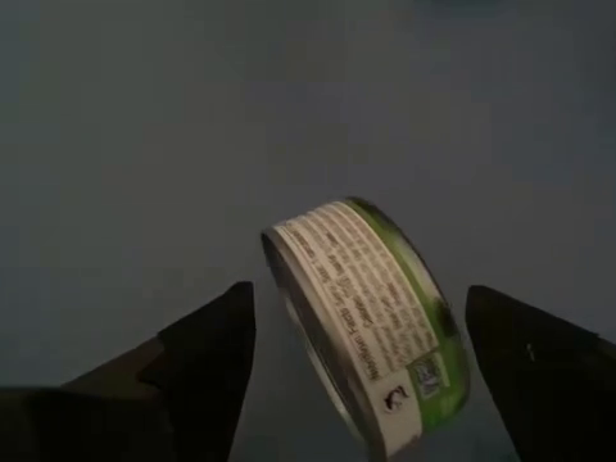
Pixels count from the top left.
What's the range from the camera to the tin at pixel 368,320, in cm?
It's roughly 10.7 cm from the lens.
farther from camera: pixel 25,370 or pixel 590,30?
That's pixel 590,30.
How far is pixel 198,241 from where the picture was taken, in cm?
Somewhere near 21.1 cm.
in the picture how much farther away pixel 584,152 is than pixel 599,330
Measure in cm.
Looks like 4.4 cm.
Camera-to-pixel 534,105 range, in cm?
24.5 cm, roughly.
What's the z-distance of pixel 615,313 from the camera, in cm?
About 18.7 cm.
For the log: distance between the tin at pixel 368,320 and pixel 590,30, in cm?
Best guess: 29.1 cm.
